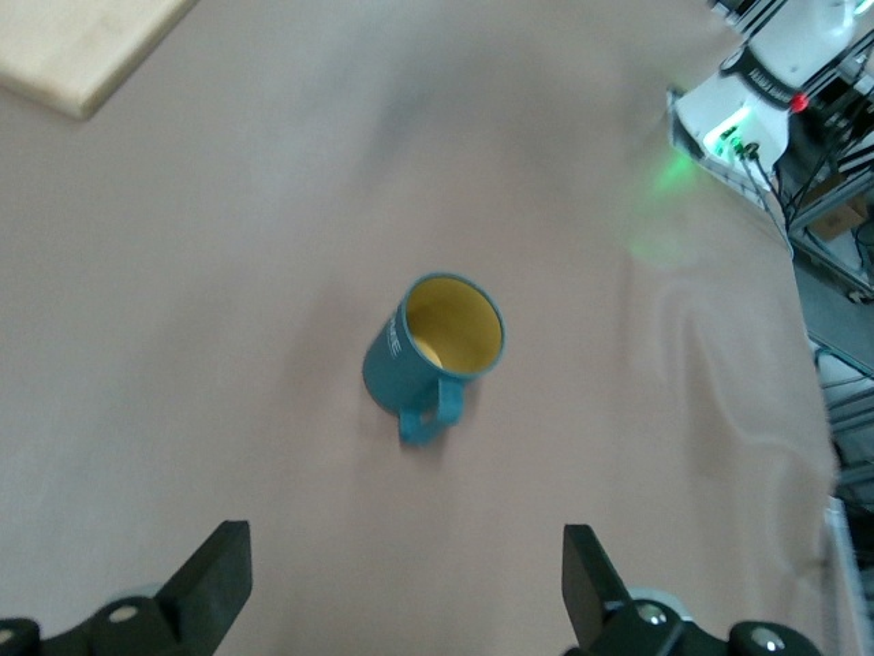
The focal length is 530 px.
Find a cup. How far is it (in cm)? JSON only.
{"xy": [441, 340], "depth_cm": 43.8}
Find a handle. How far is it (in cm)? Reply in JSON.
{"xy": [417, 431], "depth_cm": 39.7}
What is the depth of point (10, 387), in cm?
31.7
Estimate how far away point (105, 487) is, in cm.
31.5
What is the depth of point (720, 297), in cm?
71.4
